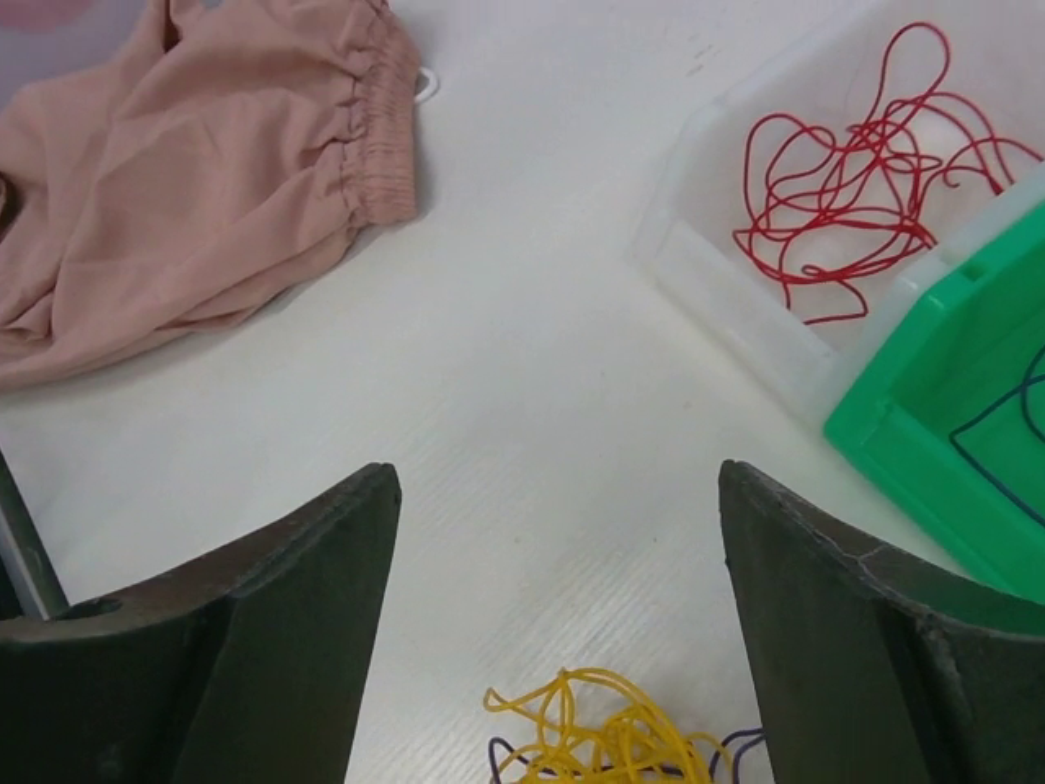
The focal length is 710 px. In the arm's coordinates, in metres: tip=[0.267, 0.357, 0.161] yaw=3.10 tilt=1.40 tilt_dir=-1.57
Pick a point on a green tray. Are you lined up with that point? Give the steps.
Green tray: at (1034, 289)
Going straight down, the gripper lands at: (653, 618)
Error right in the picture ≈ 0.152 m
Error up in the picture ≈ 0.097 m
Picture right, in the arm's axes = (cos(yaw), sin(yaw)) = (cos(3.10), sin(3.10)) = (-0.999, 0.042)
Picture up, in the arm's axes = (-sin(yaw), cos(yaw)) = (-0.042, -0.999)
Move = error right × picture right + error up × picture up = 0.152 × (-0.999, 0.042) + 0.097 × (-0.042, -0.999) = (-0.156, -0.091) m
Goal = tip + move = (0.267, 0.357) + (-0.156, -0.091) = (0.111, 0.266) m
Length of the move = √((-0.156)² + (-0.091)²) = 0.181 m
Lined up (within 0.02 m)? 0.181 ≥ 0.02, so no
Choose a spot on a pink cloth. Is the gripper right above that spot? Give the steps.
Pink cloth: at (177, 175)
Going straight down, the gripper lands at: (653, 618)
Error right in the picture ≈ -0.256 m
Error up in the picture ≈ 0.255 m
Picture right, in the arm's axes = (cos(yaw), sin(yaw)) = (cos(3.10), sin(3.10)) = (-0.999, 0.042)
Picture up, in the arm's axes = (-sin(yaw), cos(yaw)) = (-0.042, -0.999)
Move = error right × picture right + error up × picture up = -0.256 × (-0.999, 0.042) + 0.255 × (-0.042, -0.999) = (0.245, -0.265) m
Goal = tip + move = (0.267, 0.357) + (0.245, -0.265) = (0.512, 0.092) m
Length of the move = √(0.245² + (-0.265)²) = 0.361 m
Lined up (within 0.02 m)? 0.361 ≥ 0.02, so no
